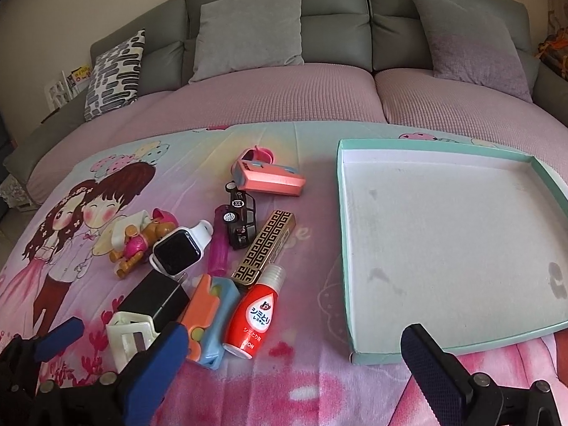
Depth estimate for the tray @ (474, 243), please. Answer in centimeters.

19.3 centimeters

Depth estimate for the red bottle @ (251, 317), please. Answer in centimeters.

16.7 centimeters

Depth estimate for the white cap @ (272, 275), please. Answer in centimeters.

19.2 centimeters

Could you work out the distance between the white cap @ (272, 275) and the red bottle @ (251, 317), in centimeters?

3.8 centimeters

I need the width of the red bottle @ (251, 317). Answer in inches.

1.0 inches

